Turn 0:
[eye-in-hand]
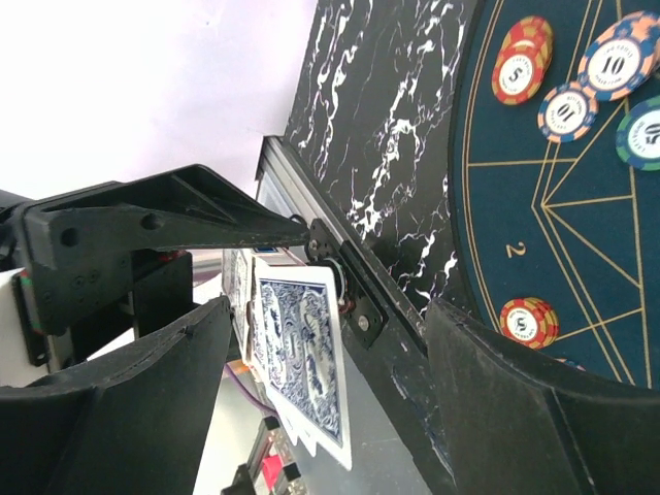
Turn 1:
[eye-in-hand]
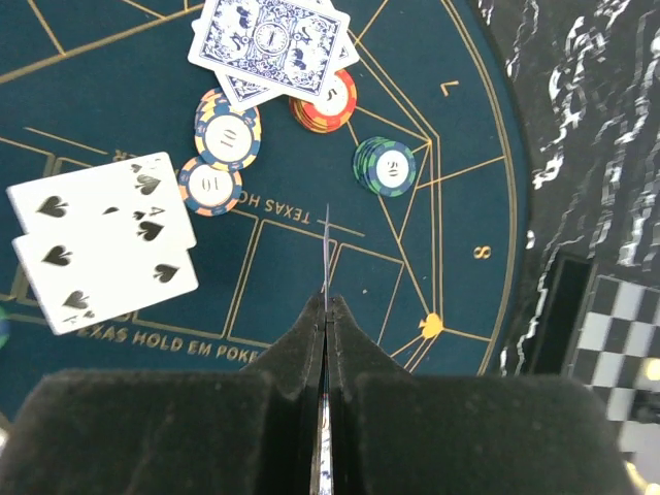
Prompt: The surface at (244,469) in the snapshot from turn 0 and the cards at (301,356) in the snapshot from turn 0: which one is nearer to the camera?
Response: the cards at (301,356) in the snapshot from turn 0

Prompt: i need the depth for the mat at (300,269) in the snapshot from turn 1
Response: roughly 30.0 centimetres

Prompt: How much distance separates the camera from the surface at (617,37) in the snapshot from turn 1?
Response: roughly 38.4 centimetres

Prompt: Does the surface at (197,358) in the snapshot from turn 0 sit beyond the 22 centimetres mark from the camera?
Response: no

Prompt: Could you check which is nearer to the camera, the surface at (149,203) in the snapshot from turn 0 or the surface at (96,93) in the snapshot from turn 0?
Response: the surface at (149,203) in the snapshot from turn 0

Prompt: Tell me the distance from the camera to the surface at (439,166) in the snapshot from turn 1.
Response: roughly 32.9 centimetres

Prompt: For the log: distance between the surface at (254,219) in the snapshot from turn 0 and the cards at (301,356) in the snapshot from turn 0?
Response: roughly 8.8 centimetres

